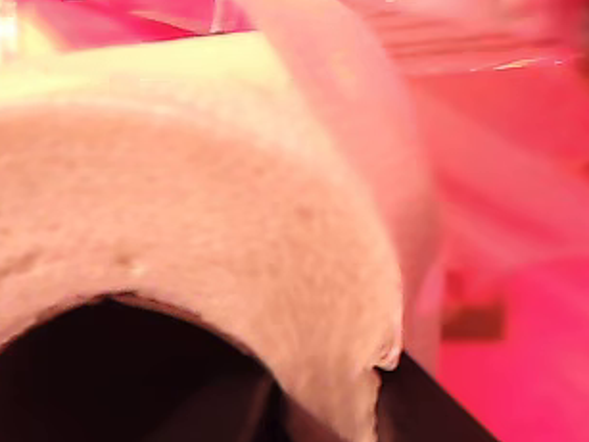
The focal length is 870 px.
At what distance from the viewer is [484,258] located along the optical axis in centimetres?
42.9

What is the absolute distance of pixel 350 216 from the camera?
4.06 inches

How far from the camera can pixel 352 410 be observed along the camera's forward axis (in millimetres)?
111

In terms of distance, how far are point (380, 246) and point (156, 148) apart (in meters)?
0.029

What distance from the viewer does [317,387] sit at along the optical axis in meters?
0.111

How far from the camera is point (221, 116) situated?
10.1cm

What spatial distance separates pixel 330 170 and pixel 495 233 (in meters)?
0.342

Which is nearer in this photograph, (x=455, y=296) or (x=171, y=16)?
(x=455, y=296)

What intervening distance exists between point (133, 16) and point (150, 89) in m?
0.399

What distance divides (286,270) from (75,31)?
0.416m

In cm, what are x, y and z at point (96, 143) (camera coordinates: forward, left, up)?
(10.2, 2.3, 0.9)

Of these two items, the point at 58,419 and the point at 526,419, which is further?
the point at 526,419

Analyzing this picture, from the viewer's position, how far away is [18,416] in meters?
0.125

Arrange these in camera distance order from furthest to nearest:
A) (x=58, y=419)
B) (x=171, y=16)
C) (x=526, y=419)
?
(x=171, y=16)
(x=526, y=419)
(x=58, y=419)

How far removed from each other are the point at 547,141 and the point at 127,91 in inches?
14.22

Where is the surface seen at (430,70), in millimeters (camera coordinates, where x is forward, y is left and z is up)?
(446, -71, 78)

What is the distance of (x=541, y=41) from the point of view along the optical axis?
436mm

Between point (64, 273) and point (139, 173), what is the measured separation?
0.017 metres

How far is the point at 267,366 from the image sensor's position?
114 millimetres

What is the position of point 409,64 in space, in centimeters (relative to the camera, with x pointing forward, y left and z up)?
(44.8, -6.0, 8.2)

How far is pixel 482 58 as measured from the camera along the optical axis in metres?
0.441

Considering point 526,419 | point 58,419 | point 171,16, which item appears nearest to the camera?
point 58,419
